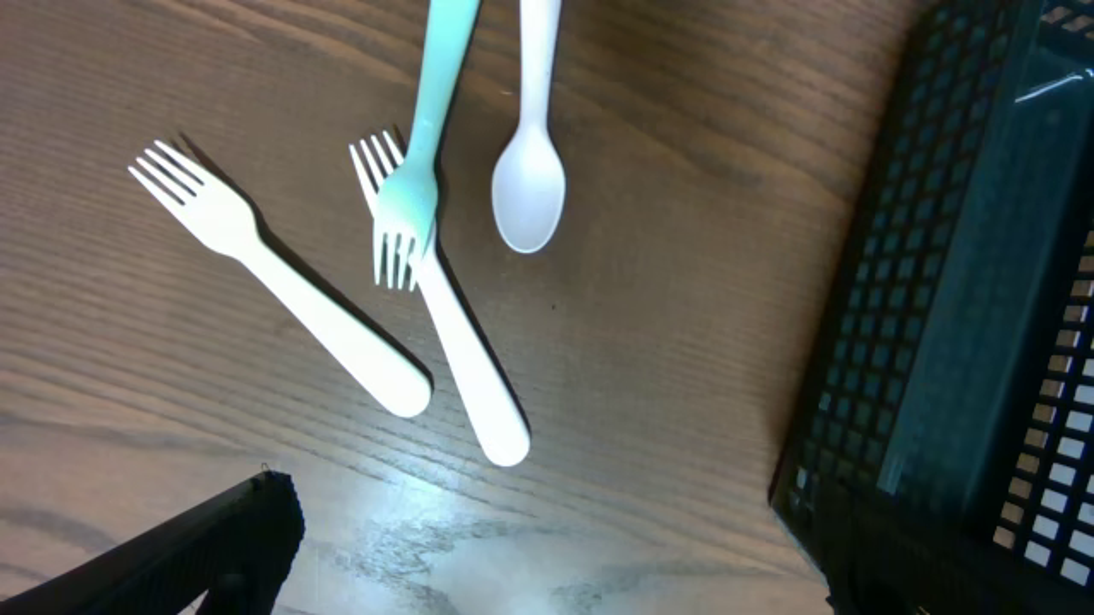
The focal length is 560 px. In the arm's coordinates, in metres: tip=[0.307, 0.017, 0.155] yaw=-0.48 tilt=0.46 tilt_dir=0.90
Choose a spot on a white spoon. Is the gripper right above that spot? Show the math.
White spoon: at (530, 176)
Going straight down, the gripper lands at: (514, 379)
Error right in the image ≈ 0.006 m
Error up in the image ≈ 0.093 m
Image right, in the arm's axes = (cos(yaw), sin(yaw)) = (cos(-0.48), sin(-0.48)) = (0.887, -0.462)
Image up, in the arm's axes = (-sin(yaw), cos(yaw)) = (0.462, 0.887)
Move = error right × image right + error up × image up = 0.006 × (0.887, -0.462) + 0.093 × (0.462, 0.887) = (0.048, 0.080) m
New position = tip + move = (0.307, 0.017) + (0.048, 0.080) = (0.355, 0.097) m
Length of the move = √(0.048² + 0.080²) = 0.093 m
Lined up (within 0.02 m)? 0.093 ≥ 0.02, so no
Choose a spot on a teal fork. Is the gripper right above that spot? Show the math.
Teal fork: at (400, 228)
Going straight down, the gripper lands at: (514, 379)
Error right in the image ≈ -0.050 m
Error up in the image ≈ 0.069 m
Image right, in the arm's axes = (cos(yaw), sin(yaw)) = (cos(-0.48), sin(-0.48)) = (0.887, -0.462)
Image up, in the arm's axes = (-sin(yaw), cos(yaw)) = (0.462, 0.887)
Move = error right × image right + error up × image up = -0.050 × (0.887, -0.462) + 0.069 × (0.462, 0.887) = (-0.012, 0.084) m
New position = tip + move = (0.307, 0.017) + (-0.012, 0.084) = (0.295, 0.101) m
Length of the move = √((-0.012)² + 0.084²) = 0.085 m
Lined up (within 0.02 m)? 0.085 ≥ 0.02, so no
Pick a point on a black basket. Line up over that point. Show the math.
Black basket: at (941, 445)
Going straight down, the gripper lands at: (514, 379)
Error right in the image ≈ 0.213 m
Error up in the image ≈ -0.033 m
Image right, in the arm's axes = (cos(yaw), sin(yaw)) = (cos(-0.48), sin(-0.48)) = (0.887, -0.462)
Image up, in the arm's axes = (-sin(yaw), cos(yaw)) = (0.462, 0.887)
Move = error right × image right + error up × image up = 0.213 × (0.887, -0.462) + (-0.033) × (0.462, 0.887) = (0.174, -0.128) m
New position = tip + move = (0.307, 0.017) + (0.174, -0.128) = (0.481, -0.111) m
Length of the move = √(0.174² + (-0.128)²) = 0.216 m
Lined up before moving (within 0.02 m)? 0.216 ≥ 0.02, so no
